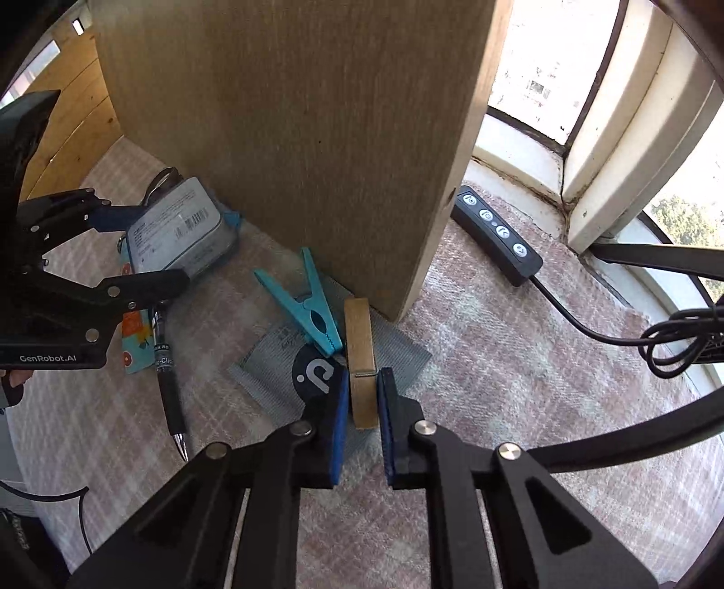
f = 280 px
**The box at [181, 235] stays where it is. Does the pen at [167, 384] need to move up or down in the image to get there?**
Up.

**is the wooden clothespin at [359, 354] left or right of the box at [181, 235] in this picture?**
Right.

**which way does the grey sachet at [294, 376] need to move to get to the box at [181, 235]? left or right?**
Left.

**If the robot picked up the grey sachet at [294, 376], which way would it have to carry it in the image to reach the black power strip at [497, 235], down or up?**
Up.

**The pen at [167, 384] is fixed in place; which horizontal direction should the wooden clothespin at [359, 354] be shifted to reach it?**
Left.

